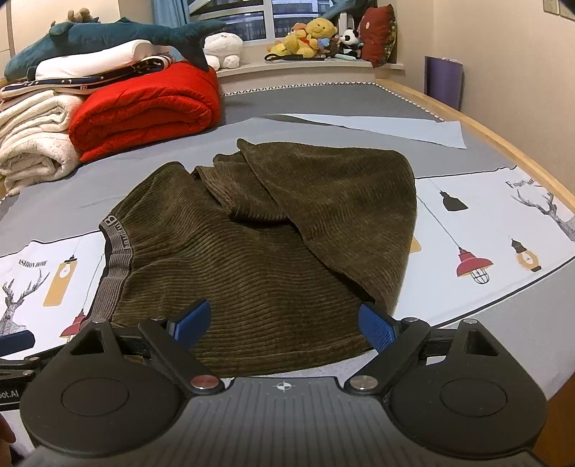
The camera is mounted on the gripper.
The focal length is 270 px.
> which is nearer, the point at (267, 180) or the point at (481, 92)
The point at (267, 180)
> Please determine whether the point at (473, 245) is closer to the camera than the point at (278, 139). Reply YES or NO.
YES
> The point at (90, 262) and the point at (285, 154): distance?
42.4 cm
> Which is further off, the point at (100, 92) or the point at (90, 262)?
The point at (100, 92)
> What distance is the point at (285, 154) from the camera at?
49.4 cm
